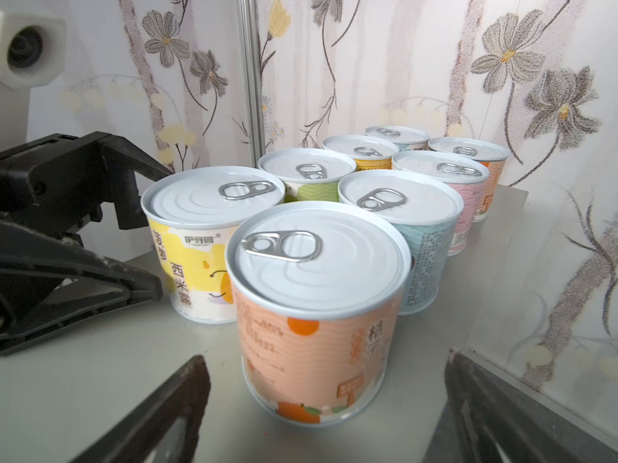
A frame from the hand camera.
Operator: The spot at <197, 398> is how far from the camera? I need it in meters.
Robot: From where the picture was taken, the spot at <197, 398> is about 0.094 m away.
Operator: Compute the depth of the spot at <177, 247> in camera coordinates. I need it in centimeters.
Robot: From the lens, the spot at <177, 247> is about 13.2 cm away.
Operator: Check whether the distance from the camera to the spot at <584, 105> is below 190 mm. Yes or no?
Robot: no
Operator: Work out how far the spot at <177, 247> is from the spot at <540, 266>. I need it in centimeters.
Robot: Between the spot at <177, 247> and the spot at <540, 266>, the distance is 54.9 cm.
